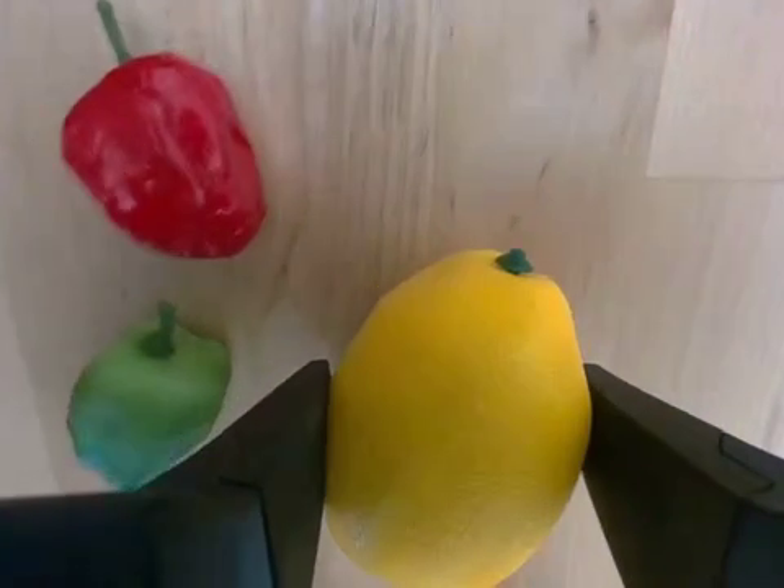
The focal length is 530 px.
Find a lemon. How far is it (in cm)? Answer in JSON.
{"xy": [461, 400], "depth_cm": 7.7}
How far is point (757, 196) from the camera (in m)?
0.120
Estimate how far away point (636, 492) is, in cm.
7.7
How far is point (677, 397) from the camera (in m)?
0.137
